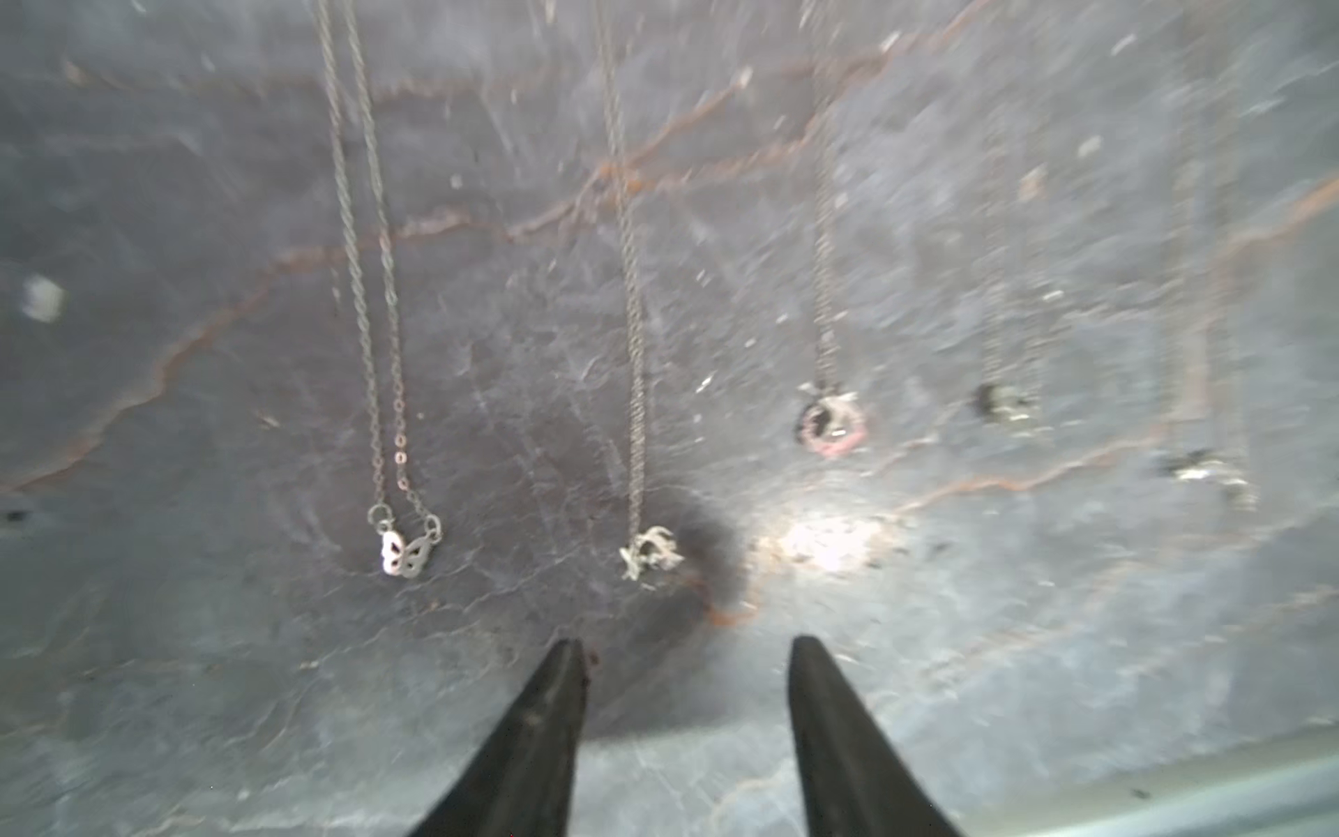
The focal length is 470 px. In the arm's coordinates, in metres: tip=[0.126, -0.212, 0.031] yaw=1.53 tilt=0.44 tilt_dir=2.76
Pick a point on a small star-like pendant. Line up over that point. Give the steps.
Small star-like pendant: at (650, 556)
Going straight down, the gripper lands at: (662, 618)
Offset right in the image: about -0.003 m
Offset up in the image: about 0.015 m
Image right, in the arm's axes = (cos(yaw), sin(yaw)) = (cos(1.53), sin(1.53)) = (0.041, 0.999)
Image up, in the arm's axes = (-sin(yaw), cos(yaw)) = (-0.999, 0.041)
Move = offset right * image right + offset up * image up = -0.003 * (0.041, 0.999) + 0.015 * (-0.999, 0.041) = (-0.015, -0.002) m
Goal = tip + move = (0.126, -0.212) + (-0.015, -0.002) = (0.111, -0.214) m
Length of the move = sqrt((-0.015)^2 + (-0.002)^2) = 0.015 m
Already lined up (within 0.02 m)? 0.015 < 0.02, so yes
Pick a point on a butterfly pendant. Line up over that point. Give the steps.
Butterfly pendant: at (406, 556)
Going straight down, the gripper lands at: (662, 618)
Offset right in the image: about -0.058 m
Offset up in the image: about 0.019 m
Image right, in the arm's axes = (cos(yaw), sin(yaw)) = (cos(1.53), sin(1.53)) = (0.041, 0.999)
Image up, in the arm's axes = (-sin(yaw), cos(yaw)) = (-0.999, 0.041)
Move = offset right * image right + offset up * image up = -0.058 * (0.041, 0.999) + 0.019 * (-0.999, 0.041) = (-0.021, -0.057) m
Goal = tip + move = (0.126, -0.212) + (-0.021, -0.057) = (0.105, -0.269) m
Length of the move = sqrt((-0.021)^2 + (-0.057)^2) = 0.061 m
Already lined up (within 0.02 m)? 0.061 >= 0.02, so no
